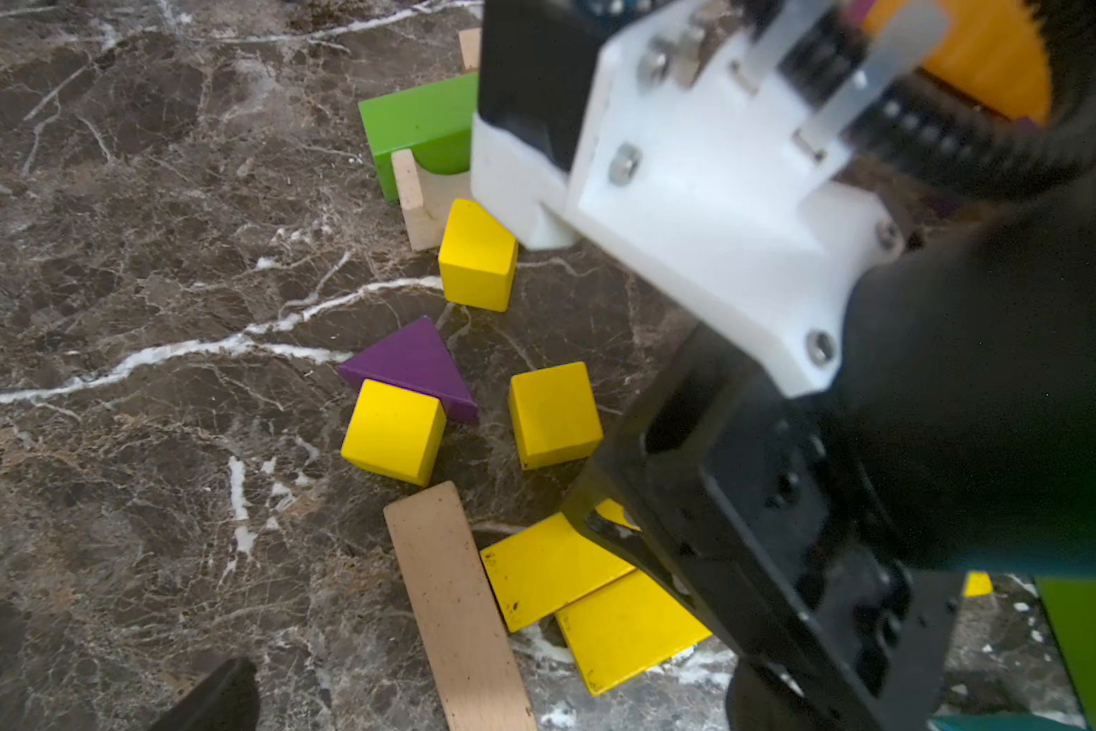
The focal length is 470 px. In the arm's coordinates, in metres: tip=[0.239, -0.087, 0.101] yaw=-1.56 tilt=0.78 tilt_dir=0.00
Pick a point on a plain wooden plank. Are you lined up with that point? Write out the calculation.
Plain wooden plank: at (483, 695)
Going straight down, the gripper lands at: (488, 636)
Error right in the image ~ -0.002 m
Error up in the image ~ -0.018 m
Image right, in the arm's axes = (cos(yaw), sin(yaw)) = (cos(-1.56), sin(-1.56)) = (0.011, -1.000)
Image up, in the arm's axes = (-sin(yaw), cos(yaw)) = (1.000, 0.011)
Move = error right * image right + error up * image up = -0.002 * (0.011, -1.000) + (-0.018) * (1.000, 0.011) = (-0.018, 0.002) m
New position = tip + move = (0.239, -0.087) + (-0.018, 0.002) = (0.221, -0.085) m
Length of the move = sqrt((-0.018)**2 + 0.002**2) = 0.018 m
Lined up (within 0.02 m)? 0.018 < 0.02, so yes
